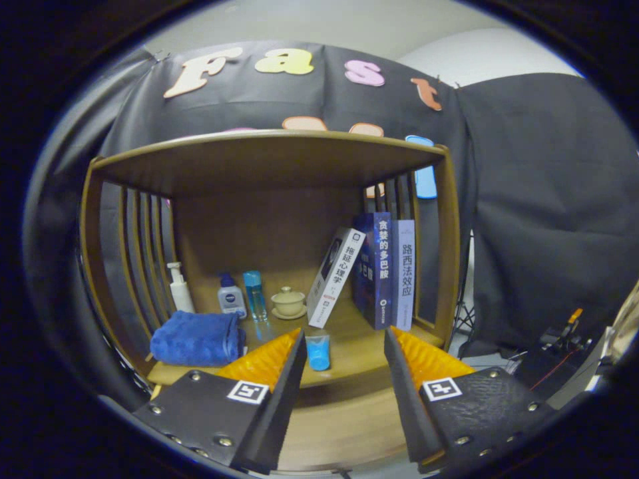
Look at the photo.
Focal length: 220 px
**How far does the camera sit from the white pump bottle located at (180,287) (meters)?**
0.415 meters

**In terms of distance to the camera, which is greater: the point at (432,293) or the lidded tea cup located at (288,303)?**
The point at (432,293)

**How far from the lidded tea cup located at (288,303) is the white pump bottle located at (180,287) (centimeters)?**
26.0 centimeters

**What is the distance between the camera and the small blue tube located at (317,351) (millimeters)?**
293 millimeters

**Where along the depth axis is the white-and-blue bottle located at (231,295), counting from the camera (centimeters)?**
46.8 centimeters

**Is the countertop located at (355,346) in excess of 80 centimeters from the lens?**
No

